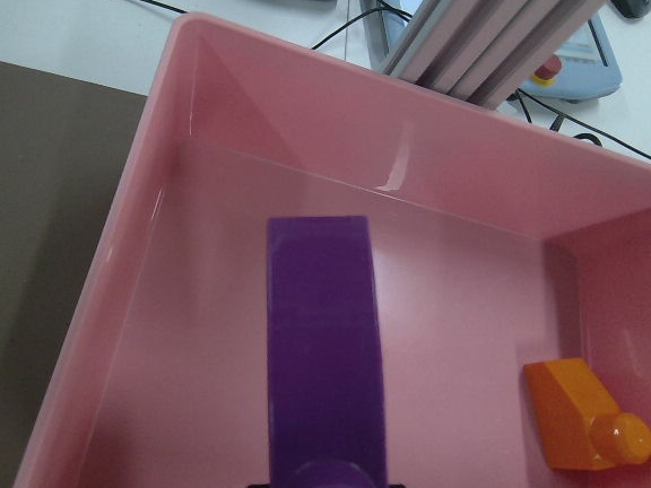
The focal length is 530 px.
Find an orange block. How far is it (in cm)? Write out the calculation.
Position in the image: (587, 433)
Edge pixels: (581, 360), (597, 469)
Size in pixels = sqrt((597 - 581)**2 + (469 - 360)**2) = 110 px
Real size ~ 6.7 cm
Distance = focal length * real size / size in pixels = 530 * 6.7 / 110 = 32.3 cm
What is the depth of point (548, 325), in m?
0.37
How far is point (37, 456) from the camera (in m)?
0.17
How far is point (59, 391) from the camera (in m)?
0.18
